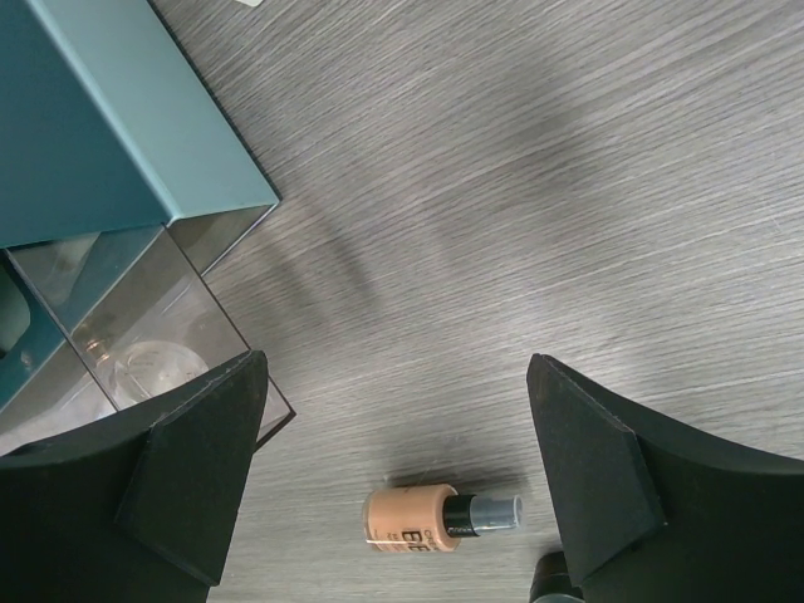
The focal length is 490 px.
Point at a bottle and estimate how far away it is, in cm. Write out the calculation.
Position in the image: (420, 518)
Endpoints: (363, 519), (520, 515)
Size in pixels = √((520 - 363)² + (519 - 515)²) = 157 px
Actual size ≈ 9.4 cm
Depth = focal length · actual size / size in pixels = 490 · 9.4 / 157 = 29.3 cm
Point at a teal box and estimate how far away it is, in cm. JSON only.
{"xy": [116, 137], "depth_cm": 21.8}
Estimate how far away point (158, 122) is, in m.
0.242
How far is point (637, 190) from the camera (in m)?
0.217
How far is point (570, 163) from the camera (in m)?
0.225
